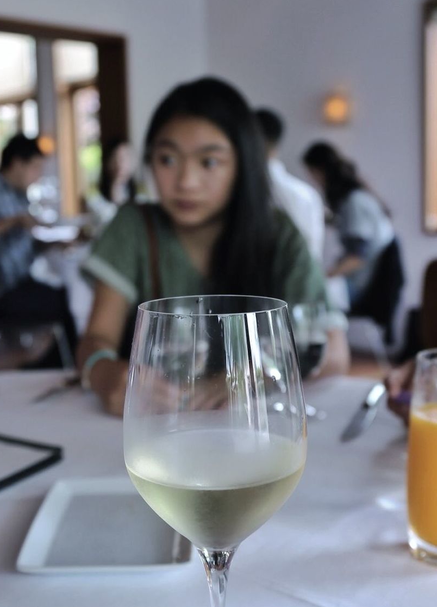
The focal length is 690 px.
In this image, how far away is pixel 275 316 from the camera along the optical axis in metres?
0.39

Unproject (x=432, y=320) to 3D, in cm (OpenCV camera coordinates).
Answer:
(52, 4, 166)

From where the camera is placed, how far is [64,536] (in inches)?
23.5

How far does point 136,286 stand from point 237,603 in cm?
113

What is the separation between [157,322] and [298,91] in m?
4.79

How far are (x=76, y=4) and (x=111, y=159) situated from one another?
1.13m

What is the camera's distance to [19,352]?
15.0 ft

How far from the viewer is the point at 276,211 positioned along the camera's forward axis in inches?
63.7

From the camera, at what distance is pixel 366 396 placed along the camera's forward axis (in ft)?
3.34

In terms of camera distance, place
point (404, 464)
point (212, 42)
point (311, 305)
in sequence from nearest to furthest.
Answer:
point (404, 464)
point (311, 305)
point (212, 42)

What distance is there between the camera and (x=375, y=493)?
689 mm

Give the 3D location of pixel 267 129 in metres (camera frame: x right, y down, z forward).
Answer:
(0.23, -0.84, 3.30)

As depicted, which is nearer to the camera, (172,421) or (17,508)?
(172,421)

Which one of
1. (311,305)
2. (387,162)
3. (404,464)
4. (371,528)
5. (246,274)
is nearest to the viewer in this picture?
(371,528)

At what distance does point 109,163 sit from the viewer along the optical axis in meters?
4.74

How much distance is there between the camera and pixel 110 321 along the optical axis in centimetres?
147

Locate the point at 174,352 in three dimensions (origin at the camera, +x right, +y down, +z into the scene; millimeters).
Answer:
(-25, 27, 382)

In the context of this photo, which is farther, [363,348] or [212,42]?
[212,42]

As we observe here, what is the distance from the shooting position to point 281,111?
198 inches

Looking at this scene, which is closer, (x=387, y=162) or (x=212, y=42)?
(x=387, y=162)

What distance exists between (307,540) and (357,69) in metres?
4.38

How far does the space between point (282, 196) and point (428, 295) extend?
4.57 ft

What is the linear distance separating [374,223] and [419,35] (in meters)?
1.40
